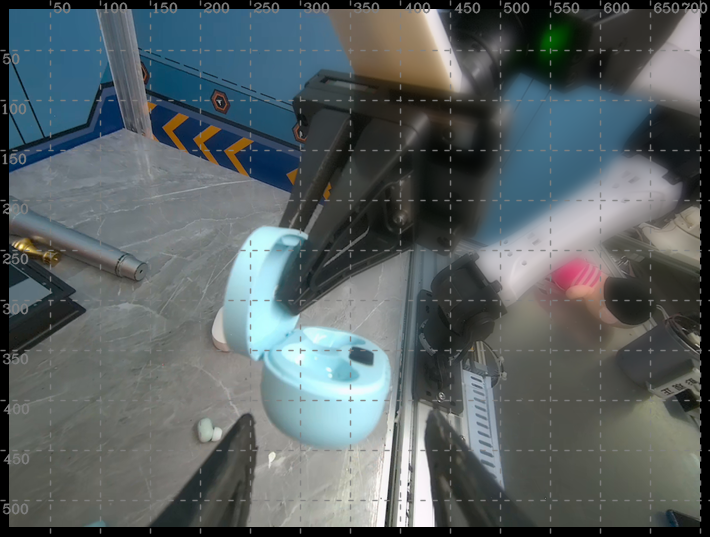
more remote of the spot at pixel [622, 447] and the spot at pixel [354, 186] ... the spot at pixel [622, 447]
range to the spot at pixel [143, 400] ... 30.7 cm
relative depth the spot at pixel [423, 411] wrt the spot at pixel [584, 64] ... 23.7 cm
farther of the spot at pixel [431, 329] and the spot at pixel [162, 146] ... the spot at pixel [162, 146]
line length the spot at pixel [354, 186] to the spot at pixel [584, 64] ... 15.0 cm
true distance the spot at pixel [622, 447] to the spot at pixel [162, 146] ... 98.8 cm
